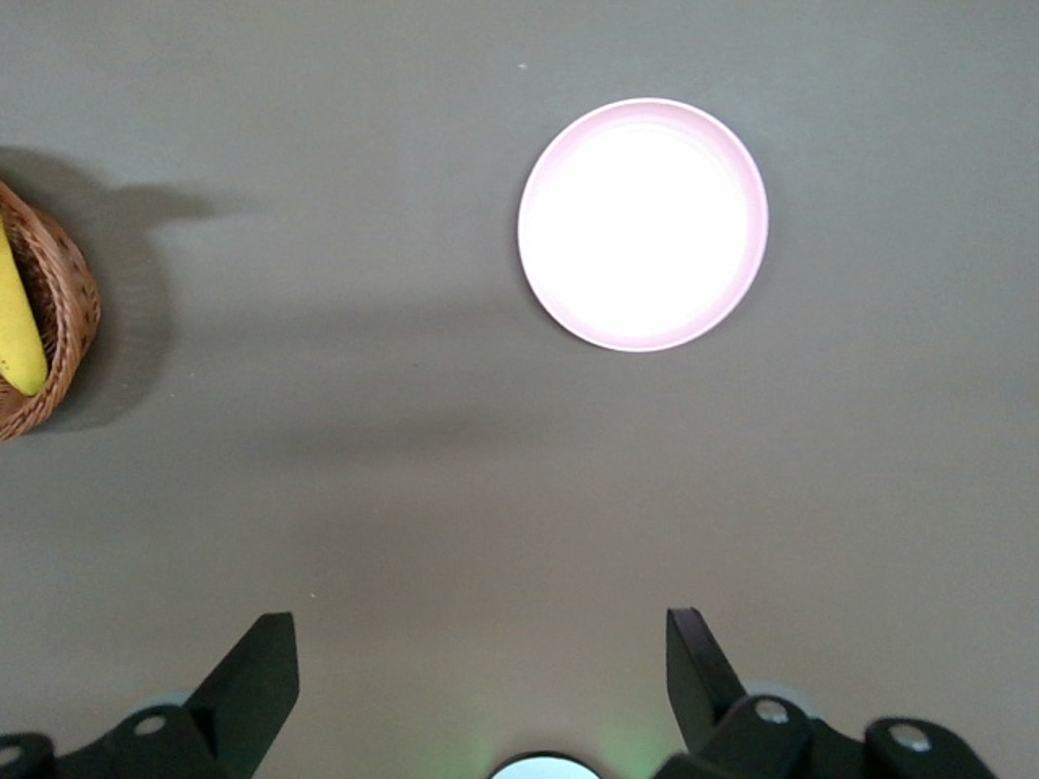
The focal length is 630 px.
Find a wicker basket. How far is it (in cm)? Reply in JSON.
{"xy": [59, 283], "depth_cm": 48.3}
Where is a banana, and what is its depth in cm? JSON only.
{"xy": [23, 361], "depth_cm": 50.6}
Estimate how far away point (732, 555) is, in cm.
59.9
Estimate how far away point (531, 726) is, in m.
0.66
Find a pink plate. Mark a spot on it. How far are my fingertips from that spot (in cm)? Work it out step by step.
Where the fingertips would meet: pixel (482, 620), depth ≈ 16.4 cm
Pink plate: pixel (643, 210), depth ≈ 51.0 cm
Ahead = object depth - fingertip depth = 51.0 - 16.4 = 34.6 cm
Right of the fingertips ≈ 10.8 cm
Down from the fingertips ≈ -20.8 cm
Total distance = √(ahead² + right² + down²) = √(34.6² + 10.8² + (-20.8)²) = 41.8 cm
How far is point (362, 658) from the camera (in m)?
0.65
